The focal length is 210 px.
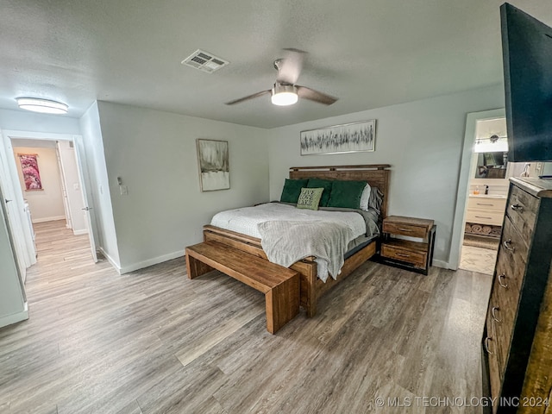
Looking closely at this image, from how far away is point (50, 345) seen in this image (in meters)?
1.87

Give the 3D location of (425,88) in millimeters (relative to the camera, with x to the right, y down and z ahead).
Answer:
(1807, -1432, 2588)

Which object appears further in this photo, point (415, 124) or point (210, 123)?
point (210, 123)

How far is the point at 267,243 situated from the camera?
2443mm

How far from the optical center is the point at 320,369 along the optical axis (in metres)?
1.59

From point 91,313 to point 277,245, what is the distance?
211 centimetres

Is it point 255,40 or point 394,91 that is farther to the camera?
point 394,91

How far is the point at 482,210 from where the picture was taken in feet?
13.4

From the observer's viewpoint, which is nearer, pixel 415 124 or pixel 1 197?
pixel 1 197

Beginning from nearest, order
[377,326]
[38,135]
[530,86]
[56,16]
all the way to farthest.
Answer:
[530,86], [56,16], [377,326], [38,135]

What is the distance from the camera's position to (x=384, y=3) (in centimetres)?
123

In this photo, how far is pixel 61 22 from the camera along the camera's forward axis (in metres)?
1.32

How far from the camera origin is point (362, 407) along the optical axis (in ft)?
4.34

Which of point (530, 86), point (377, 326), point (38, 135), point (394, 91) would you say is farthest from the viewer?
point (38, 135)

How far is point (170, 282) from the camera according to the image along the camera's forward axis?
9.49 feet

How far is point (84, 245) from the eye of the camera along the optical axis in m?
4.46

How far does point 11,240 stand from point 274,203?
11.3 feet

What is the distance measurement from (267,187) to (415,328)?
393 centimetres

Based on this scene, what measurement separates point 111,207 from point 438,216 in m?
4.65

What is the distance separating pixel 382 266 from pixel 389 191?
1.20 meters

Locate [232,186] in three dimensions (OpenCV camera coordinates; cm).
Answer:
(-90, -42, 445)

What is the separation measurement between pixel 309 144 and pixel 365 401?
3.89 meters

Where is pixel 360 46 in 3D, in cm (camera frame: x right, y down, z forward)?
(65, -125, 167)
